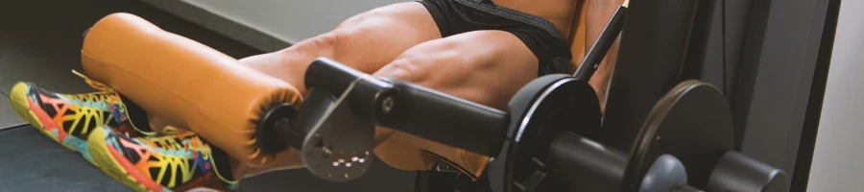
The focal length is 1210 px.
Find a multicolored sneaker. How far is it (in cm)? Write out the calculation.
Location: (73, 113)
Edge pixels: (12, 104), (154, 134)
Apparent size = sqrt((154 - 12)^2 + (134 - 104)^2) = 145 px
True size ≈ 25.3 cm
Depth = focal length * true size / apparent size = 1210 * 25.3 / 145 = 211.1 cm
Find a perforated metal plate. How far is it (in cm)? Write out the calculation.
Location: (337, 139)
Edge pixels: (324, 90), (346, 180)
Apparent size = sqrt((346 - 324)^2 + (180 - 90)^2) = 93 px
True size ≈ 13.6 cm
Depth = focal length * true size / apparent size = 1210 * 13.6 / 93 = 176.9 cm
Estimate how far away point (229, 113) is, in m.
1.86
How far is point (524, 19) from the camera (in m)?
2.43
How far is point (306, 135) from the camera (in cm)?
177.4
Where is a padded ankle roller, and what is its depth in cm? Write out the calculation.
Location: (184, 83)
Edge pixels: (86, 35), (288, 152)
Apparent size = sqrt((288 - 86)^2 + (152 - 35)^2) = 233 px
True size ≈ 38.0 cm
Depth = focal length * true size / apparent size = 1210 * 38.0 / 233 = 197.3 cm
